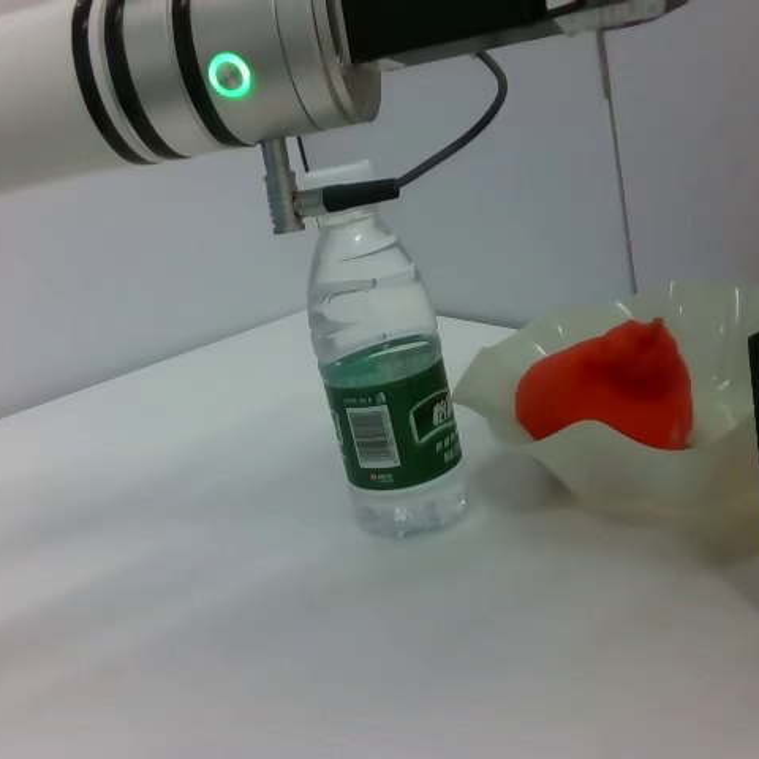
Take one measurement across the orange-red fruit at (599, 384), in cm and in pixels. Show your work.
True size ≈ 8.2 cm
Edge pixels: (519, 384), (690, 384)
Size in the image = 690 - 519 = 171 px
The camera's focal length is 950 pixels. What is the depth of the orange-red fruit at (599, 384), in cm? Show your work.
Depth = focal length · true size / size in the image = 950 · 8.2 / 171 = 45.6 cm
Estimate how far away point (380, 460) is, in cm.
44.7
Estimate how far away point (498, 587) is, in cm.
40.8
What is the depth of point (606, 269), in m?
0.644
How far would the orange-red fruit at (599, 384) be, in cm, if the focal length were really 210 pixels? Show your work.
Depth = focal length · true size / size in the image = 210 · 8.2 / 171 = 10.1 cm
